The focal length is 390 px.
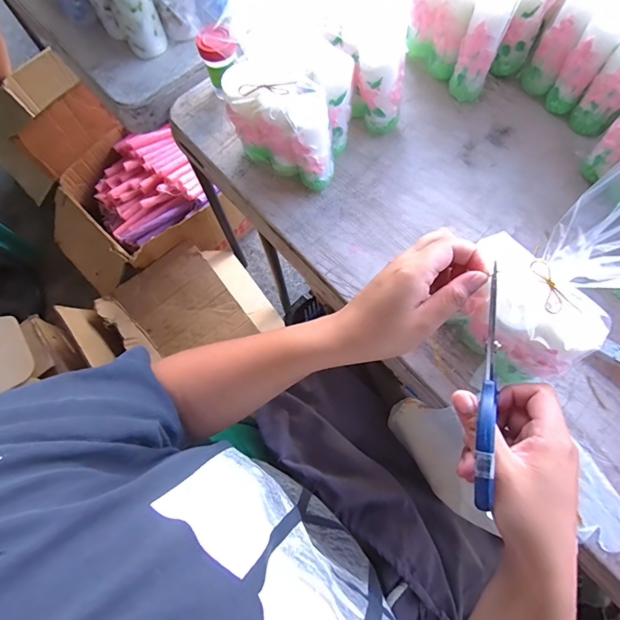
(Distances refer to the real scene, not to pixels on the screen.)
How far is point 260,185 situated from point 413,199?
0.585ft

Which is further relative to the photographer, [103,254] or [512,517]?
[103,254]

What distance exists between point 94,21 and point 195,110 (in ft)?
0.738

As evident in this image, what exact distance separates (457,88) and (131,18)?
16.04 inches

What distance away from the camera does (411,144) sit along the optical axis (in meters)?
0.476

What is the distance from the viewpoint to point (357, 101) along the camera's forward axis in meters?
0.462

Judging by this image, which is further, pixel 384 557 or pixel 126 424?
pixel 384 557

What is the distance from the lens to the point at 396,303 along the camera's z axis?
281mm

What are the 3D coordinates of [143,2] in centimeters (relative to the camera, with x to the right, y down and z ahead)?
(-19.9, -36.8, 47.0)

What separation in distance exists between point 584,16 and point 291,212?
36.2 cm

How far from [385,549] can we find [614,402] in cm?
29.8

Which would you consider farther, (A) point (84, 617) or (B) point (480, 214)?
(B) point (480, 214)

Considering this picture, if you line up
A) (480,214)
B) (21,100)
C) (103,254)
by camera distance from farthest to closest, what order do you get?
(21,100), (103,254), (480,214)

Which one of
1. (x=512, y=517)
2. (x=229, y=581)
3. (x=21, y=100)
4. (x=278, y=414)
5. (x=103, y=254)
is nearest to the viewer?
(x=229, y=581)

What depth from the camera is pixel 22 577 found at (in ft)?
0.514

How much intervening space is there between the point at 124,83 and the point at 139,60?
0.039 meters

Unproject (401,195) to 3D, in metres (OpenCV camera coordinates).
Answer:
(0.105, -0.132, 0.453)

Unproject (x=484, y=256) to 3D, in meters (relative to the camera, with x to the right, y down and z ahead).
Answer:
(0.127, -0.038, 0.285)

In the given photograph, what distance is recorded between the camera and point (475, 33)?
42.0 cm

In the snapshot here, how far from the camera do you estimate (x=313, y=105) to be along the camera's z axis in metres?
0.365

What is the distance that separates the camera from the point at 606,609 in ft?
1.933

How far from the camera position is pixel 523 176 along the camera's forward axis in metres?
0.455

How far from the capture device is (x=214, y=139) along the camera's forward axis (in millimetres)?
482
